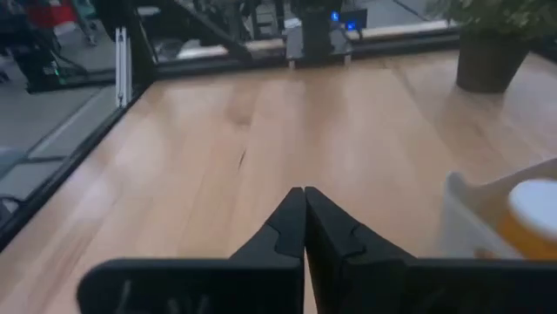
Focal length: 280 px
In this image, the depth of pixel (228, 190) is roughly 30.6 centimetres.
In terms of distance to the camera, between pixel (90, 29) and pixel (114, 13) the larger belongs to pixel (90, 29).
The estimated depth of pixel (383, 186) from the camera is 28.4 centimetres.
